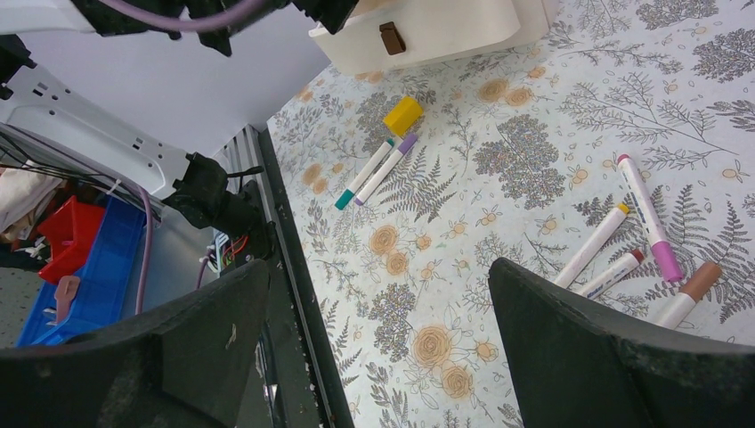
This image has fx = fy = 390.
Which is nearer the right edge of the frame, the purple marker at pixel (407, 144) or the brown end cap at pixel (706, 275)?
The brown end cap.
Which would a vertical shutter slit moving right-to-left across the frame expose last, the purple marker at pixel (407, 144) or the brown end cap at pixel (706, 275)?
The purple marker.
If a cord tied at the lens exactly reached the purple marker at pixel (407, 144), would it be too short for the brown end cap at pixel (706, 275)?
No.
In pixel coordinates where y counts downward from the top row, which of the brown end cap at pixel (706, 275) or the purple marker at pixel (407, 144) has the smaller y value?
The purple marker.
